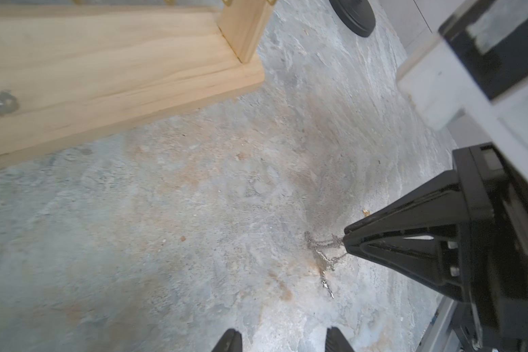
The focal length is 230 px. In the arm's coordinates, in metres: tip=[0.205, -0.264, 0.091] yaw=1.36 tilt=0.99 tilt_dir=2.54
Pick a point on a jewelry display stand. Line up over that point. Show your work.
Jewelry display stand: at (109, 69)
Where the gripper would land: (225, 326)
Error right in the image ≈ -0.105 m
Error up in the image ≈ 0.155 m
Image right, in the arm's axes = (cos(yaw), sin(yaw)) = (cos(1.36), sin(1.36)) = (0.209, 0.978)
Image up, in the arm's axes = (-sin(yaw), cos(yaw)) = (-0.978, 0.209)
Move = error right * image right + error up * image up = -0.105 * (0.209, 0.978) + 0.155 * (-0.978, 0.209) = (-0.174, -0.070) m
Goal = tip + move = (0.205, -0.264) + (-0.174, -0.070) = (0.031, -0.334) m
Distance to move = sqrt((-0.174)^2 + (-0.070)^2) = 0.188 m
Already lined up (within 0.02 m)? 0.188 >= 0.02, so no
